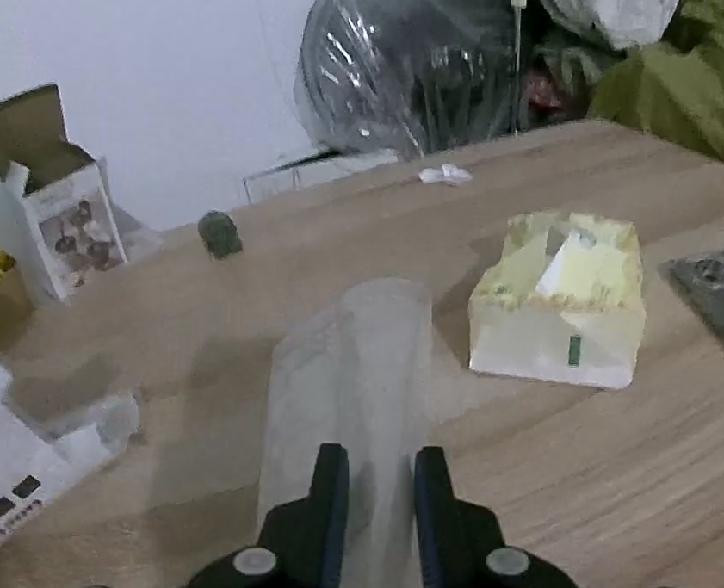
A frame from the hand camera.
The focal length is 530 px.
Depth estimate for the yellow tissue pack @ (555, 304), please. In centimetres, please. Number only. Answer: 24.7
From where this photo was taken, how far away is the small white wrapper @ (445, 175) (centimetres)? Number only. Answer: 55.4
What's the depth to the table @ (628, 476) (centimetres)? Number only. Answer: 20.7
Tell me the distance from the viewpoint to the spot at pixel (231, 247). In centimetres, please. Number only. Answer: 51.1
